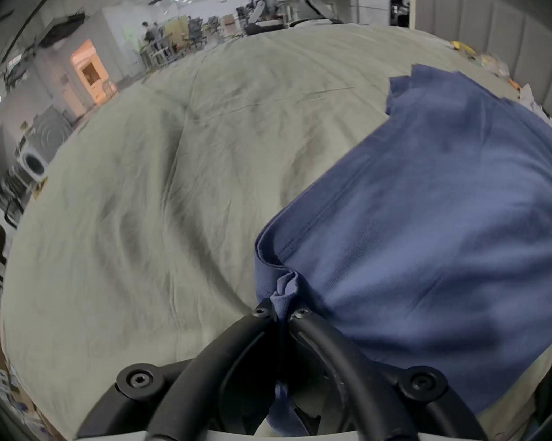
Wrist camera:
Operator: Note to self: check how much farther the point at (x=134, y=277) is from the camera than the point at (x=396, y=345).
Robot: approx. 3.7 cm
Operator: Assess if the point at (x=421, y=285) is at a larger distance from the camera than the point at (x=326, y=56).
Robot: no
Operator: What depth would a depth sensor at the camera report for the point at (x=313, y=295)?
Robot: approx. 9.5 cm
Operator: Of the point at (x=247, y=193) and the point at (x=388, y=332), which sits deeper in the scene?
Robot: the point at (x=247, y=193)
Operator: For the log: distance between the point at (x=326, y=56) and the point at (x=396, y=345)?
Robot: approx. 39.9 cm
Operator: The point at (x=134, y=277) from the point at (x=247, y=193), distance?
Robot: approx. 9.8 cm
